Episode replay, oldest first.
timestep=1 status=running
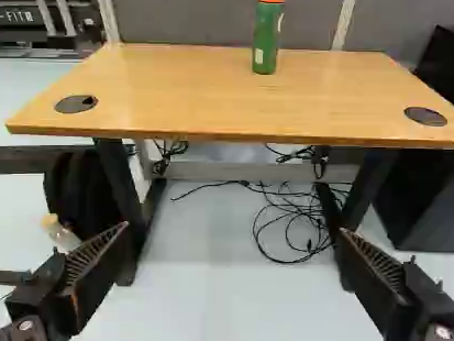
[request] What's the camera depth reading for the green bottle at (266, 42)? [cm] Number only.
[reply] 71.5
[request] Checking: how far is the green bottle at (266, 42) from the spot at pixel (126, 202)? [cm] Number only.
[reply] 65.9
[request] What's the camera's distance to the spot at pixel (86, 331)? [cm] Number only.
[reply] 81.8
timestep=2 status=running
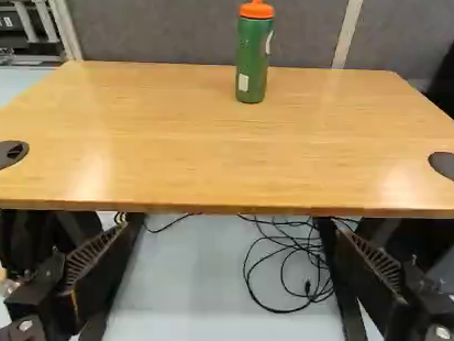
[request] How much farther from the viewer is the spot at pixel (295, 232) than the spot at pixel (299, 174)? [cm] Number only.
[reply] 65.5
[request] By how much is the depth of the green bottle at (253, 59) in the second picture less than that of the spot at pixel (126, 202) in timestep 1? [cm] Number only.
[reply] 32.1
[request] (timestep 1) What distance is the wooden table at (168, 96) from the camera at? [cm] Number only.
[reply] 65.2
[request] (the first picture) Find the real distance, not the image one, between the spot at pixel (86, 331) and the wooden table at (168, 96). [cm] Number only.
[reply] 76.4
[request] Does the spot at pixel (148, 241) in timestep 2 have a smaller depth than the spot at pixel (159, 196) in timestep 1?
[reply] yes
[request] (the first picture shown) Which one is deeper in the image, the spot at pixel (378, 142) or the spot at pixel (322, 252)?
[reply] spot at pixel (322, 252)
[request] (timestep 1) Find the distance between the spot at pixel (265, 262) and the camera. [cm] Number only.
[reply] 99.5
